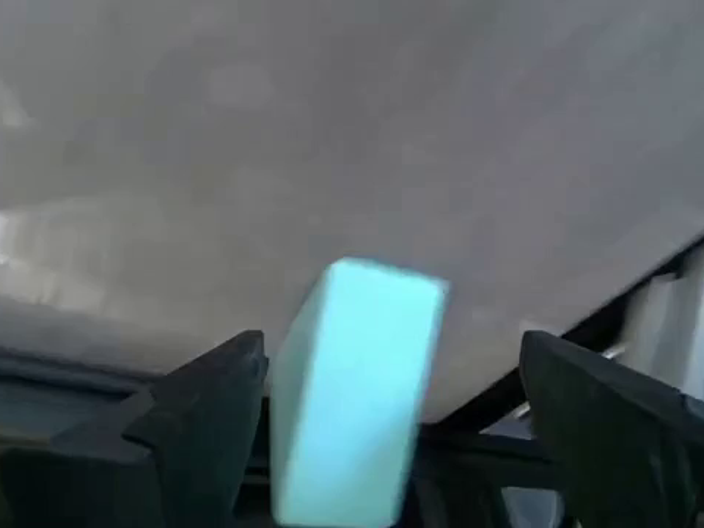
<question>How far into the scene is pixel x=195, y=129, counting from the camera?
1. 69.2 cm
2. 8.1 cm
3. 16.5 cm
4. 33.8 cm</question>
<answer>2</answer>
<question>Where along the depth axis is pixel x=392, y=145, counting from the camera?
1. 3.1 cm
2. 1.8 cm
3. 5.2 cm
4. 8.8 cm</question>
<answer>4</answer>
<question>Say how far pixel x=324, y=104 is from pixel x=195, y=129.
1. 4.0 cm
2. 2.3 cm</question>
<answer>2</answer>
